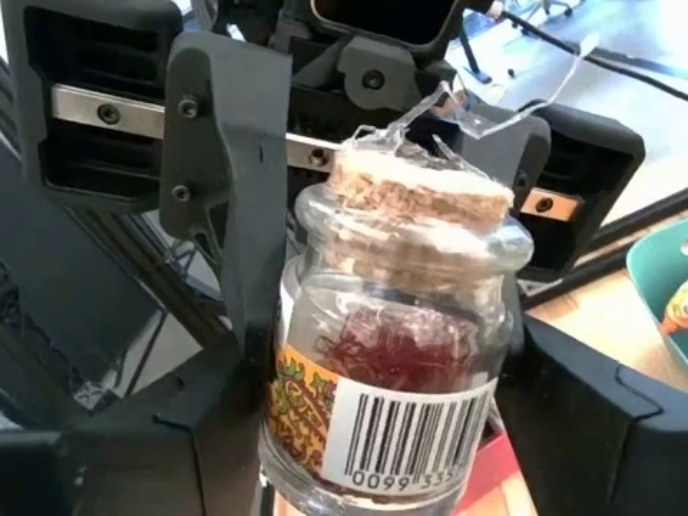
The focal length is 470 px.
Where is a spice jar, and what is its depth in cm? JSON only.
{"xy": [393, 344], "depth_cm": 6.5}
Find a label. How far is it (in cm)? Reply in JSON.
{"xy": [406, 435], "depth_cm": 6.9}
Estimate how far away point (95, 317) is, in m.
2.98
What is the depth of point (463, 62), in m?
4.34
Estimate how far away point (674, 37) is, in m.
2.89
